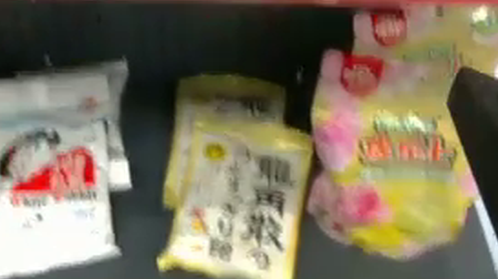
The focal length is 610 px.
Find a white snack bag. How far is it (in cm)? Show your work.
Location: (50, 219)
Edges: (33, 123), (49, 268)
Span in pixels = sqrt((49 - 33)^2 + (268 - 123)^2) = 146 px
Actual span ≈ 15.9 cm
Depth = focal length * actual span / span in pixels = 610 * 15.9 / 146 = 66.4 cm
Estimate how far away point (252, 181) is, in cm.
65.1
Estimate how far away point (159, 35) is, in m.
0.732
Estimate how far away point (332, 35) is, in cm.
72.0
